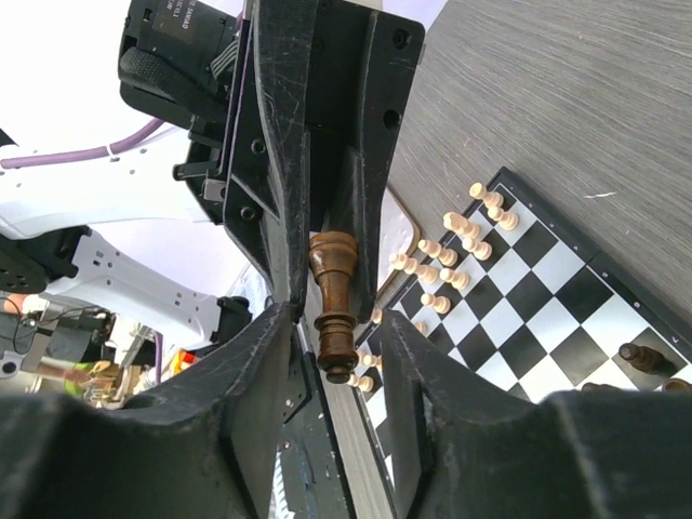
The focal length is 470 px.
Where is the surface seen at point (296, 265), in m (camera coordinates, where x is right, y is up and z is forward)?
(-0.016, -0.002, 0.153)

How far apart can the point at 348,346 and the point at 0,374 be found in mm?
689

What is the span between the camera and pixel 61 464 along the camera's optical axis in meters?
0.035

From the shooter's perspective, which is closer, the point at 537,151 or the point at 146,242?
the point at 537,151

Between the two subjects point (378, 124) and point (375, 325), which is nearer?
point (378, 124)

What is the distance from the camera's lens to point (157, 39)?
0.240 m

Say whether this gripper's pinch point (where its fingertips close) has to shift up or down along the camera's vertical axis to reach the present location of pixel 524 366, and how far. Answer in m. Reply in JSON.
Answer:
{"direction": "down", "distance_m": 0.064}

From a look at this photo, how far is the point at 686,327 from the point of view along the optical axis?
11.20 inches

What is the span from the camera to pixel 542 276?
0.371 meters

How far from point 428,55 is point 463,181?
251 millimetres

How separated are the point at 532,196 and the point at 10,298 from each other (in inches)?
28.03

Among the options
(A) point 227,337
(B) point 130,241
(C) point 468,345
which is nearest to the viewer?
(C) point 468,345

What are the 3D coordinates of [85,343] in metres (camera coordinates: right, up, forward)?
(-0.412, -0.133, 0.733)

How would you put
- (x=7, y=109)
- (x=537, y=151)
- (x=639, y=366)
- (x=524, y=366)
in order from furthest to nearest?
(x=7, y=109) → (x=537, y=151) → (x=524, y=366) → (x=639, y=366)

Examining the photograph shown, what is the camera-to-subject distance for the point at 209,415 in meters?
0.062

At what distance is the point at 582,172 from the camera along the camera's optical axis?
393mm

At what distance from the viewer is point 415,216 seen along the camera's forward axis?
55.8 cm

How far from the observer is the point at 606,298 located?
1.063ft

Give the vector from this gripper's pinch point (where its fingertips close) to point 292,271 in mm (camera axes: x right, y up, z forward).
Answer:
(-13, 13, 3)

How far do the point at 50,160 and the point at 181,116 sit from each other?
14.4cm

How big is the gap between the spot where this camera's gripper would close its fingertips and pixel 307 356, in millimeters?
515

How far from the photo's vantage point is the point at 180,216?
0.355 meters

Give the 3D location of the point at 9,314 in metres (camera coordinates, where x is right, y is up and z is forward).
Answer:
(-0.481, -0.078, 0.658)

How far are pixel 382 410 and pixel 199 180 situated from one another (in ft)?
0.948

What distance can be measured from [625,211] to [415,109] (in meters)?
0.353

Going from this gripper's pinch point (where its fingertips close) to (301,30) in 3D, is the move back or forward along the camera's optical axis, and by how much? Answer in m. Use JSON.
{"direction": "forward", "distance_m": 0.023}

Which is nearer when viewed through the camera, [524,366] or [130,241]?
[524,366]
